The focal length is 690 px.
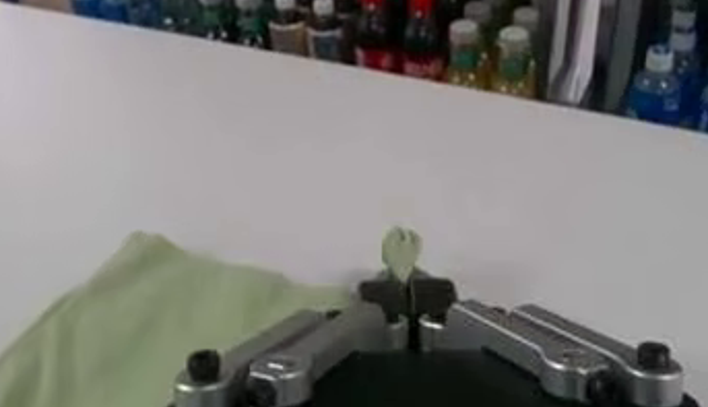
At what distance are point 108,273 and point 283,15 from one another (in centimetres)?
82.5

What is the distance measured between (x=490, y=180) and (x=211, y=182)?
4.67 inches

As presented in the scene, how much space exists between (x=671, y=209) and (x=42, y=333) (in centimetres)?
22.9

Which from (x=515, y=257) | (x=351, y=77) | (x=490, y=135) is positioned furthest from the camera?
(x=351, y=77)

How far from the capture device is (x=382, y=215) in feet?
0.887

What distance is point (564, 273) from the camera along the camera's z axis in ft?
0.781

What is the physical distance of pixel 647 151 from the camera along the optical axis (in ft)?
0.940

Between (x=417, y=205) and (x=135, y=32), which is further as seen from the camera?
(x=135, y=32)

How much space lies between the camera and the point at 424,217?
0.267 m

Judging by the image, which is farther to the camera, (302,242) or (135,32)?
(135,32)

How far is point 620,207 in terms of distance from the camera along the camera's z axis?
26.0cm

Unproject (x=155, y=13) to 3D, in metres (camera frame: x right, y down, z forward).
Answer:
(-0.336, -0.323, 1.157)

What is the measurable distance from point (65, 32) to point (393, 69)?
1.919 ft

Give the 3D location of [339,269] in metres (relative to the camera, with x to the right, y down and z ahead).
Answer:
(-0.005, 0.023, 0.250)

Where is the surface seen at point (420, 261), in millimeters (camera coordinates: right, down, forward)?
(24, 20, 249)

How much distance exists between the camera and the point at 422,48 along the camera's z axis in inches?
36.56

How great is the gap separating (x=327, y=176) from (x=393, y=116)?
0.053 meters

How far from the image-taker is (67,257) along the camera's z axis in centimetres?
26.9

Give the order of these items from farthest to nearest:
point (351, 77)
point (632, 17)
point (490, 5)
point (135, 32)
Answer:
point (490, 5)
point (632, 17)
point (135, 32)
point (351, 77)

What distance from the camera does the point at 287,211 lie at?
10.96 inches

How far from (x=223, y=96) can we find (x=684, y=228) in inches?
8.96

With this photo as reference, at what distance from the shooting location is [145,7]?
116.5 centimetres

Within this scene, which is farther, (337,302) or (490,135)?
(490,135)
